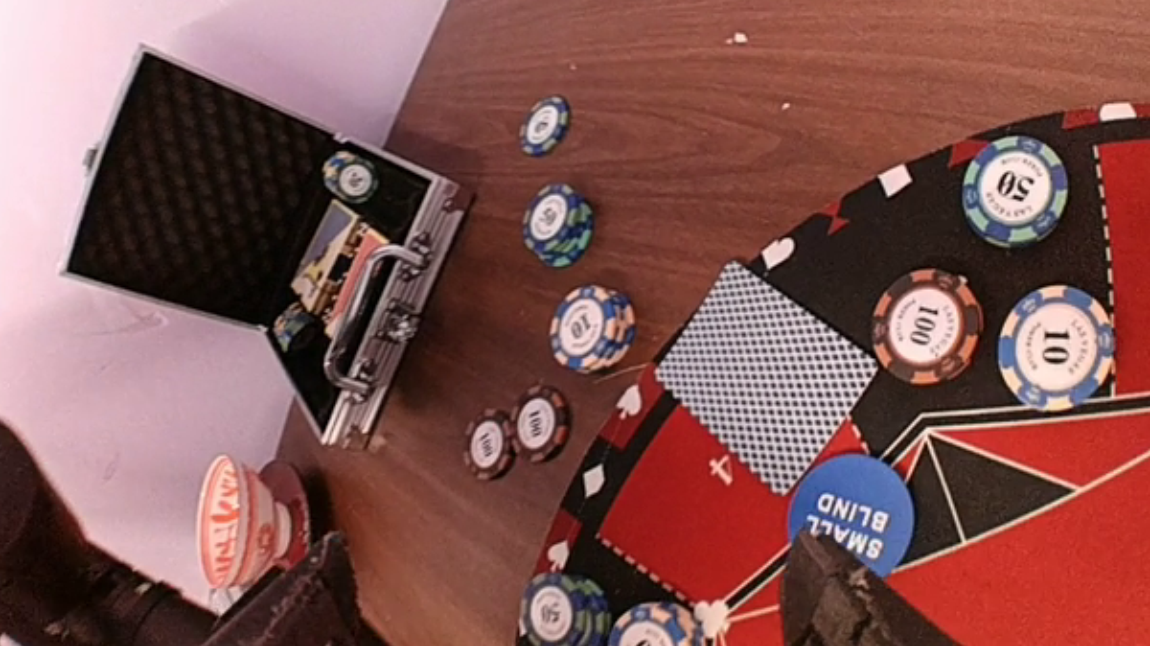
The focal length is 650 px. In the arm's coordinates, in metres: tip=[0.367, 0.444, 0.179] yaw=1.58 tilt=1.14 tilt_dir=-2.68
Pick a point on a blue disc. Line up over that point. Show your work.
Blue disc: pixel (853, 499)
Spot straight below the gripper: (884, 553)
Gap right in the picture ≈ -0.009 m
Gap up in the picture ≈ 0.021 m
Picture right, in the arm's axes = (cos(yaw), sin(yaw)) = (cos(1.58), sin(1.58)) = (-0.009, 1.000)
Picture up, in the arm's axes = (-sin(yaw), cos(yaw)) = (-1.000, -0.009)
Move = gap right × picture right + gap up × picture up = -0.009 × (-0.009, 1.000) + 0.021 × (-1.000, -0.009) = (-0.021, -0.009) m
Goal = tip + move = (0.367, 0.444) + (-0.021, -0.009) = (0.346, 0.435) m
Distance to move = √((-0.021)² + (-0.009)²) = 0.023 m
Already lined up (within 0.02 m)? 0.023 ≥ 0.02, so no
